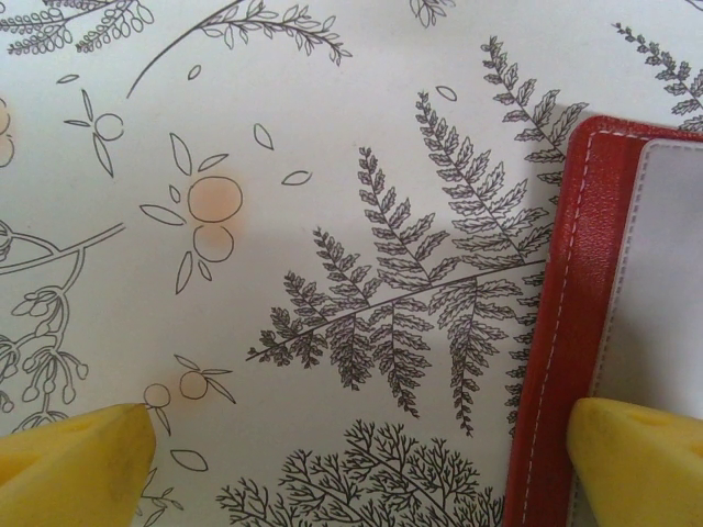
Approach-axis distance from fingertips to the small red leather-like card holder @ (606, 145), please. Looks like 0.024 metres.
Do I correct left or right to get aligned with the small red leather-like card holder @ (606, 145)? right
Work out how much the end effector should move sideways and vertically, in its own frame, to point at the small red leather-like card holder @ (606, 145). Move the gripper 0.052 metres right and 0.055 metres up.
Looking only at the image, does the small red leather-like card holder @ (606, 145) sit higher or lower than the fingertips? In the image, the small red leather-like card holder @ (606, 145) appears higher than the fingertips.
